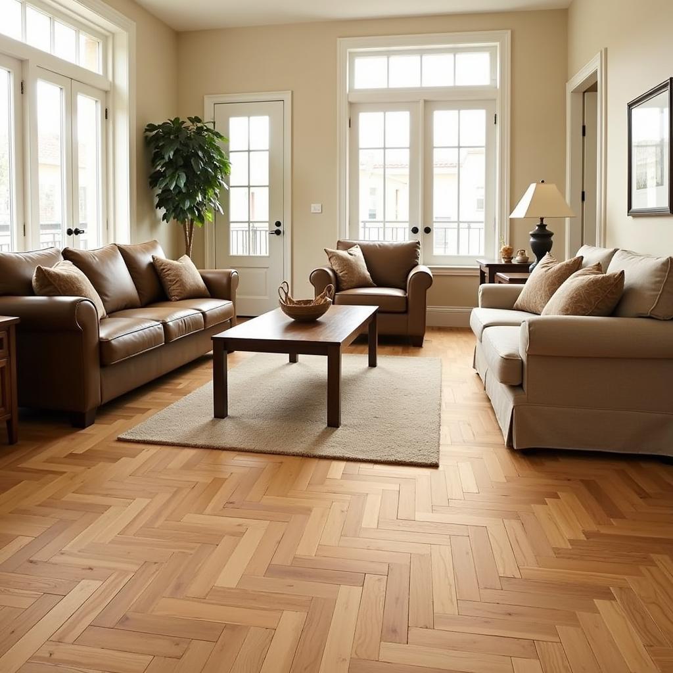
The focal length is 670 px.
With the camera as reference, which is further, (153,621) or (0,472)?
(0,472)

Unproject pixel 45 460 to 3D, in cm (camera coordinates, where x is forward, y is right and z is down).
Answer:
(287, -125, 53)

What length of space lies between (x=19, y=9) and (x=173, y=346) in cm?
274

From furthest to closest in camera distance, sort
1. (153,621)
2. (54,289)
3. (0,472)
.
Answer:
(54,289), (0,472), (153,621)

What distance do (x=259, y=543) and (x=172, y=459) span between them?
0.94m

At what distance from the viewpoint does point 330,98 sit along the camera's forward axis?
267 inches

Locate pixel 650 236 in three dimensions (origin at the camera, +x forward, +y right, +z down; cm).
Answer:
(415, 196, -62)

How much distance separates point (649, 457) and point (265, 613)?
2005 mm

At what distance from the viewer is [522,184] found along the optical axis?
21.5 ft

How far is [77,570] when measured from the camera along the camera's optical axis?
1922 mm

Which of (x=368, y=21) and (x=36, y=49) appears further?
(x=368, y=21)

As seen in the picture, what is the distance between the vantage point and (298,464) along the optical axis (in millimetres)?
2838

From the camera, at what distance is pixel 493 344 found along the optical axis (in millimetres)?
3314

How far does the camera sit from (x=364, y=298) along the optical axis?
566cm

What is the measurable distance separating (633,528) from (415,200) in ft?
16.6

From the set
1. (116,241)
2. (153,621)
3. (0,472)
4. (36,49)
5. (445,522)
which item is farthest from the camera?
(116,241)

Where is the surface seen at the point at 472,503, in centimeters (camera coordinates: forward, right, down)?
(244, 50, 61)

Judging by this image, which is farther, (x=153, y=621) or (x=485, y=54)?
(x=485, y=54)

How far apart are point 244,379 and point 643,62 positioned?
127 inches

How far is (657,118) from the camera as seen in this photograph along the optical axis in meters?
3.97

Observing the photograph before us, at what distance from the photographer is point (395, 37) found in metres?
6.52

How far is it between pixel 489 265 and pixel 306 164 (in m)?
2.29

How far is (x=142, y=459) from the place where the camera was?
2.89 metres
